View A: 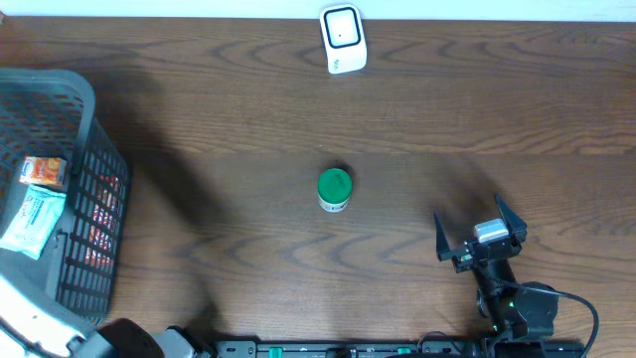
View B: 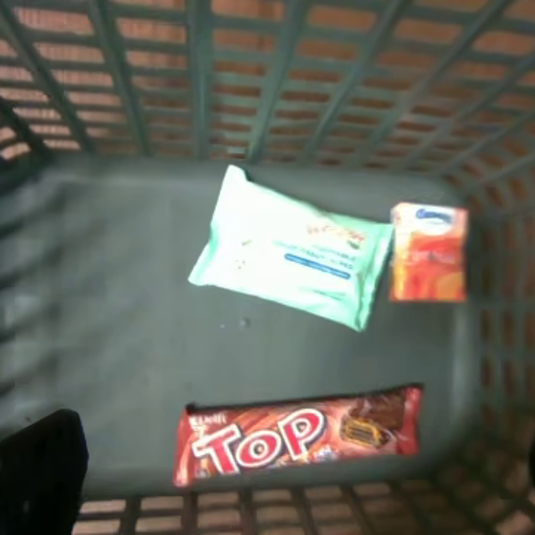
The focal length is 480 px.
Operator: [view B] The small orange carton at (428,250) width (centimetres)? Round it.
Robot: 5
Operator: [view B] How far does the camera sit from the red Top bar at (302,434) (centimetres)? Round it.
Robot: 34
